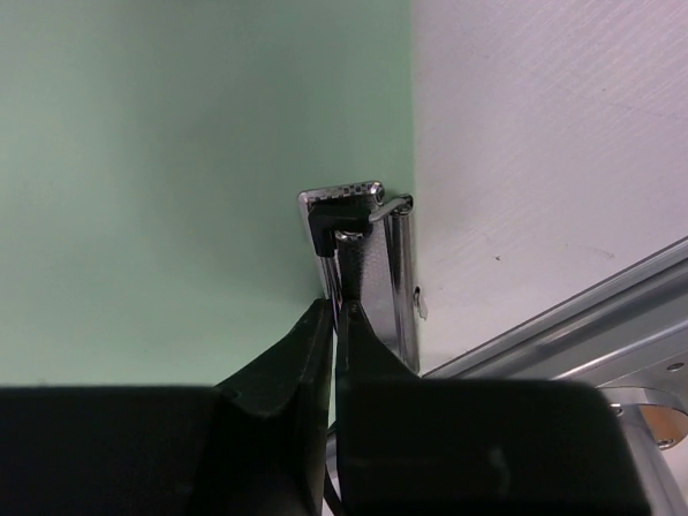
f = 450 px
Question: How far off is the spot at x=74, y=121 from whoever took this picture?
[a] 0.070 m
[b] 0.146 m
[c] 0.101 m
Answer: [c]

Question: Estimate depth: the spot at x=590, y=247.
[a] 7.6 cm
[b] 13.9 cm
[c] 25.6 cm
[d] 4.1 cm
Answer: [b]

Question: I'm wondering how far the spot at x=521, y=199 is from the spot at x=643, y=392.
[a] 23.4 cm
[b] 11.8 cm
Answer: [b]

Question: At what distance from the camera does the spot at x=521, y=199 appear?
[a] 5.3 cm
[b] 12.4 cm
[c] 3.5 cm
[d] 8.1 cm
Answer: [b]

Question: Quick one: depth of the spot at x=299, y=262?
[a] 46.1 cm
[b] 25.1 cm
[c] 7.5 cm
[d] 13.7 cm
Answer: [d]

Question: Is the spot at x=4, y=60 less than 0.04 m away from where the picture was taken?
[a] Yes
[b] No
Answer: [b]

